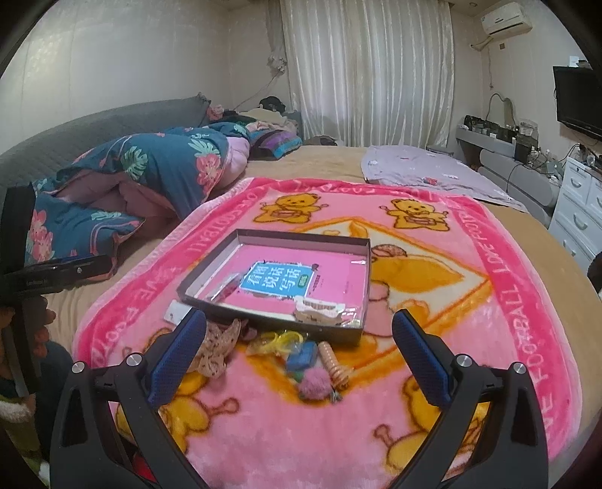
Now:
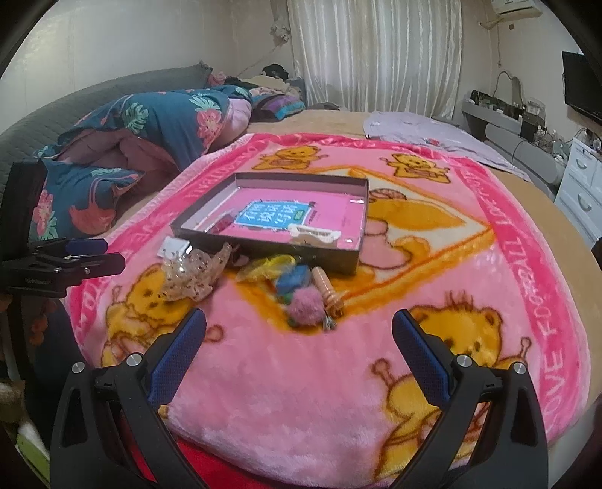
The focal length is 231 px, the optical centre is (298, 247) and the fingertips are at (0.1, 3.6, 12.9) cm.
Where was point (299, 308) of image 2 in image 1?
[309, 387]
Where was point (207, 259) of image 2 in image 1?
[217, 332]
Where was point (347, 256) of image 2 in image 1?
[352, 332]
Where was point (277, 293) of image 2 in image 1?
[287, 369]
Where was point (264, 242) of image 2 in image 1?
[272, 318]
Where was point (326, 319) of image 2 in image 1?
[333, 393]
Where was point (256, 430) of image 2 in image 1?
[273, 484]
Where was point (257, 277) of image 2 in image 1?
[267, 353]
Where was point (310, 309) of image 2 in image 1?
[319, 388]
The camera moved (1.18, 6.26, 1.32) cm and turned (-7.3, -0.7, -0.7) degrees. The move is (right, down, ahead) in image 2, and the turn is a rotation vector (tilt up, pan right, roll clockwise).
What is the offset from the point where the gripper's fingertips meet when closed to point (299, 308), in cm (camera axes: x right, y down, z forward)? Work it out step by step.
Match in image 1: (309, 387)
Lens distortion: too large to triangulate
Estimated depth ≈ 21.7 cm
Right of the camera = (x − centre x) × depth ÷ focal length = (299 − 298) × 21.7 ÷ 231 = 0.1 cm
Down from the camera = (y − centre y) × depth ÷ focal length = (308 − 247) × 21.7 ÷ 231 = 5.7 cm
From the fingertips = (right, down, depth) − fingertips = (0.1, 5.7, 21.7) − (0.1, 3.6, 12.9) = (0.0, 2.1, 8.8) cm
Between the fingers? no
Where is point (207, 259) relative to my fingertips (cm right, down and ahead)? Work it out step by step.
Match in image 1: (217, 332)
Lens distortion: too large to triangulate
Estimated depth ≈ 29.6 cm
Right of the camera ≈ -12.3 cm
Down from the camera ≈ 1.6 cm
From the fingertips = (right, down, depth) − fingertips = (-12.3, 1.6, 29.6) − (0.1, 3.6, 12.9) = (-12.4, -2.0, 16.7) cm
Between the fingers? no
